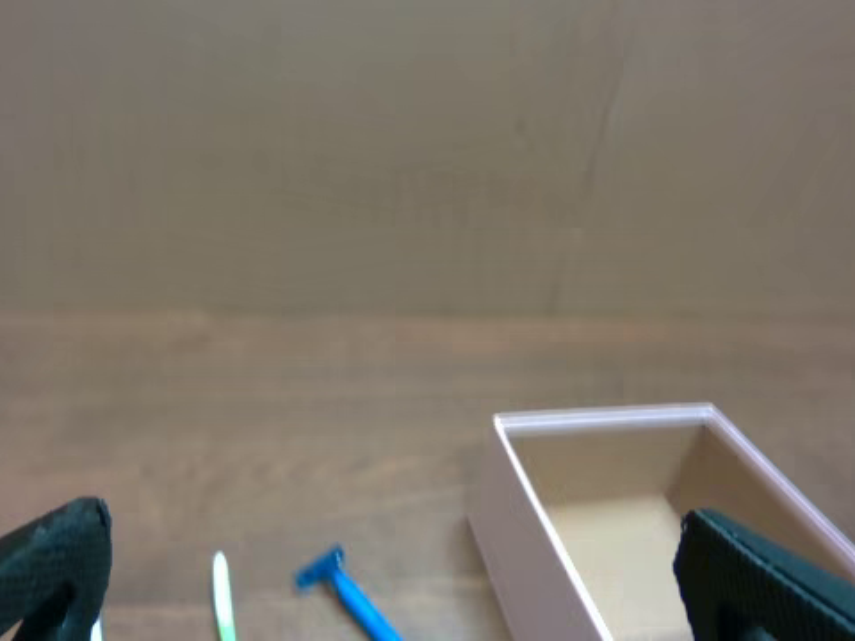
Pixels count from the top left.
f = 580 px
Query: What forward distance along the gripper's axis separates the fingertips from the blue razor at (321, 570)?
Result: 20.9 cm
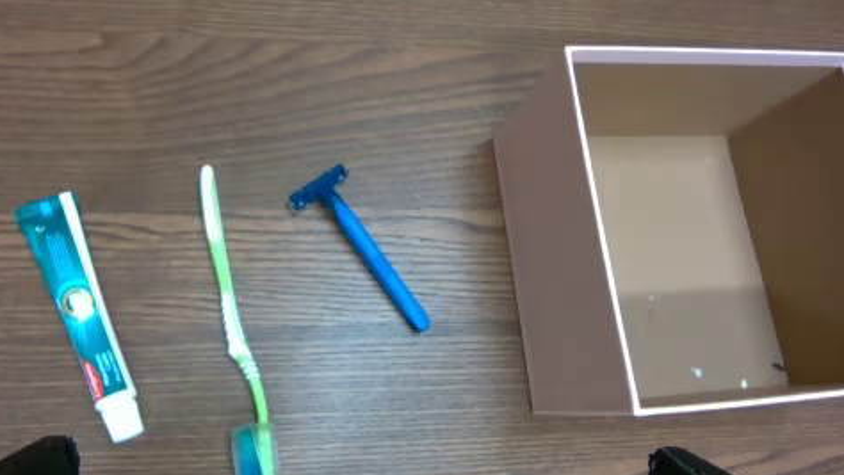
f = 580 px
Query: What forward distance along the gripper's axis separates the fingertips from the toothpaste tube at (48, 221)?
Result: 23.0 cm
